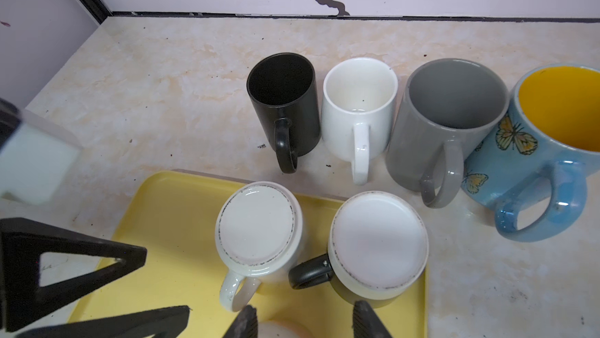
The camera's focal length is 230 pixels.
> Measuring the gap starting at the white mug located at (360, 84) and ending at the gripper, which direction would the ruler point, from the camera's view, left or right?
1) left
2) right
1
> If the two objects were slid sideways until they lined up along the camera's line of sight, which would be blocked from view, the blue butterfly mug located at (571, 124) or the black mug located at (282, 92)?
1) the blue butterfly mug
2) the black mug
2
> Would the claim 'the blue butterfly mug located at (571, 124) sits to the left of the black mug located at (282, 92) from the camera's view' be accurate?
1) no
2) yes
1
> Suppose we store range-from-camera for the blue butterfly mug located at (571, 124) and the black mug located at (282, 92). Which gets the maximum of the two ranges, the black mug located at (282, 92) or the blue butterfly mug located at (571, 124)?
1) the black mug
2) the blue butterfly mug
1
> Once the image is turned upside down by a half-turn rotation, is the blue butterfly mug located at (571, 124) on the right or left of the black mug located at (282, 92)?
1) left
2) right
1
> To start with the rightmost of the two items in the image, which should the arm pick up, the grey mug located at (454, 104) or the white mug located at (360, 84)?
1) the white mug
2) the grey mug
2
